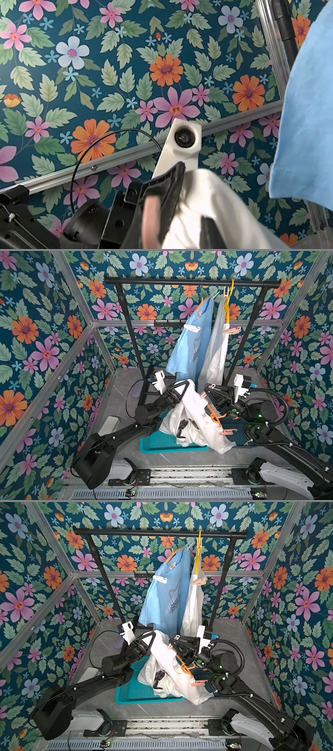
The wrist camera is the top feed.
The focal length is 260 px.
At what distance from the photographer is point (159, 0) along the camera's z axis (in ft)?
2.436

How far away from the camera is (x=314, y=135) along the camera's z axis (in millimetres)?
226

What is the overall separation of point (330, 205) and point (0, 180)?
2.346 ft

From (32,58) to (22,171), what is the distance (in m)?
0.277

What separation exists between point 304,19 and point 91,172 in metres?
0.696

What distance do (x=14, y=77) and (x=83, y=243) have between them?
0.548 meters

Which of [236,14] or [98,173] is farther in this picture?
[236,14]

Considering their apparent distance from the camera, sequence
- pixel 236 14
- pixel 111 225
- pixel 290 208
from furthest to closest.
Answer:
pixel 290 208
pixel 236 14
pixel 111 225

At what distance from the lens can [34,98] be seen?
677mm

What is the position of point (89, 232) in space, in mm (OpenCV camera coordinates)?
(-81, 104, 285)

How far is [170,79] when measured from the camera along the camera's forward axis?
763mm

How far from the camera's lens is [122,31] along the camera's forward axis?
0.722m

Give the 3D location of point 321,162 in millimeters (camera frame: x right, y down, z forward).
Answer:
(135, 29, 229)

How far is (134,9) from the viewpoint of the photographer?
2.384 ft

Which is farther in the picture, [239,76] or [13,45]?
[239,76]

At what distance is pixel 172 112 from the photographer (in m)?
0.770

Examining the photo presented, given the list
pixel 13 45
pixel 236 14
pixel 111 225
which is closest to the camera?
pixel 111 225

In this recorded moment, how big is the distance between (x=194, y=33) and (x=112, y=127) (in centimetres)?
36.6

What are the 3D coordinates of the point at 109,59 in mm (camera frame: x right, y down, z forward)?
(-163, -178, 718)

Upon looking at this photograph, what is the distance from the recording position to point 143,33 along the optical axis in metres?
0.736

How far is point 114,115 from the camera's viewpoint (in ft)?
2.396

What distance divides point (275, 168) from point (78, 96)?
58.9cm

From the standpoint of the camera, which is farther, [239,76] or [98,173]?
[239,76]
